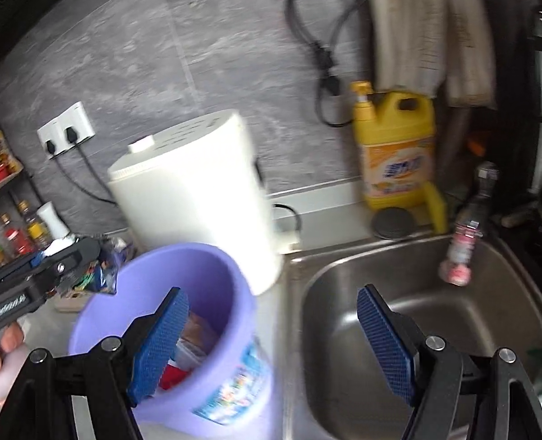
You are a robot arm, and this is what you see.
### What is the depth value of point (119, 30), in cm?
approx. 37.7 centimetres

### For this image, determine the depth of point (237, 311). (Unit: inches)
approx. 7.7 inches

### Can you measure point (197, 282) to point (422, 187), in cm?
approx. 41.1 centimetres

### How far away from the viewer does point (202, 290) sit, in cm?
approx. 30.3 centimetres

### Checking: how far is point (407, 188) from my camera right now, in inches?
approx. 17.9 inches

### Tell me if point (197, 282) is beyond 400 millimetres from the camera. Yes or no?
no

